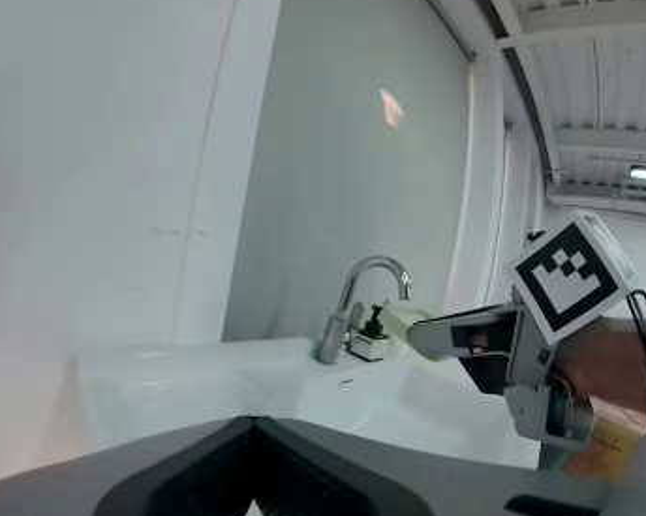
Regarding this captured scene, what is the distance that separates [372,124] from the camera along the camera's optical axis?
0.993 m

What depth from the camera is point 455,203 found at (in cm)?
167.9

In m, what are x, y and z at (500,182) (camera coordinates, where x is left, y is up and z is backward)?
(-1.159, 0.479, -1.763)

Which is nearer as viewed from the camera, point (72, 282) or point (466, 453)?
point (72, 282)

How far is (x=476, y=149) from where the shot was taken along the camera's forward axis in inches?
70.89

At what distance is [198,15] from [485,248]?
71.68 inches

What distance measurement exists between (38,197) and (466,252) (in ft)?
6.462

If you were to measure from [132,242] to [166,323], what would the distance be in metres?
0.146

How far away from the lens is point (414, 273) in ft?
4.430

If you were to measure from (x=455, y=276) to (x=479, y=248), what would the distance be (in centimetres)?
22.6

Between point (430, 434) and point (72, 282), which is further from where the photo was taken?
point (430, 434)

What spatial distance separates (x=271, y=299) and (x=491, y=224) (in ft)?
5.101

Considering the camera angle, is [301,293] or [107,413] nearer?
[107,413]

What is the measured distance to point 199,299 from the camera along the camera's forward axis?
44.5 cm

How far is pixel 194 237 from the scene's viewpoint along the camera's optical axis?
0.426 meters

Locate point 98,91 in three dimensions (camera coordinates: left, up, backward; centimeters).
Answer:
(30.4, 25.1, -29.1)

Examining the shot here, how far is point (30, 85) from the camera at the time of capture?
21.9cm

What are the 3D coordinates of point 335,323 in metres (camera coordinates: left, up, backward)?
(-0.030, -0.147, -0.635)

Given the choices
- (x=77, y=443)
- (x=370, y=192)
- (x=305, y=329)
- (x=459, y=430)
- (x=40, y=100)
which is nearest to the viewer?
(x=40, y=100)

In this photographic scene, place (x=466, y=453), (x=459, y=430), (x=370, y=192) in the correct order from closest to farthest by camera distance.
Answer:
1. (x=466, y=453)
2. (x=459, y=430)
3. (x=370, y=192)

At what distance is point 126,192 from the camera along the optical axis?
1.121 ft

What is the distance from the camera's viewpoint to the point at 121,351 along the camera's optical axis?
0.345m

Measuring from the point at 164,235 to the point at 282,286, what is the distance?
1.368 feet
